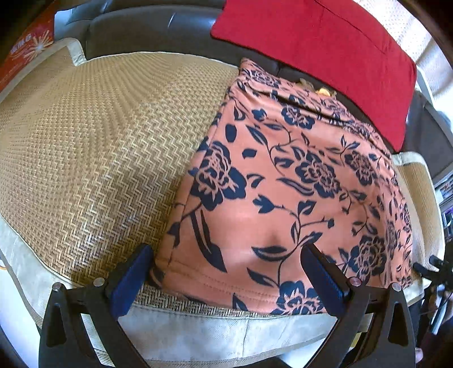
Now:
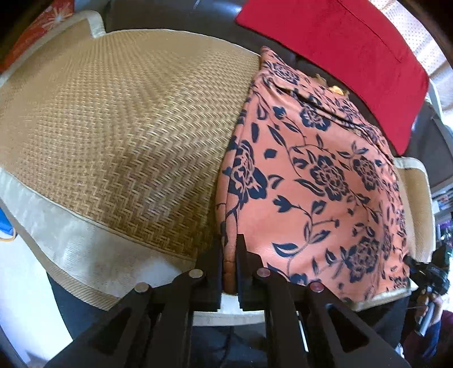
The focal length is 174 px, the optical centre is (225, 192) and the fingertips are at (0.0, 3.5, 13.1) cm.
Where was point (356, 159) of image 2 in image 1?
[348, 154]
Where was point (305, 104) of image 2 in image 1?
[287, 105]
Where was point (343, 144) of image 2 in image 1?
[331, 141]
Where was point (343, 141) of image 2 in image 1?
[331, 138]
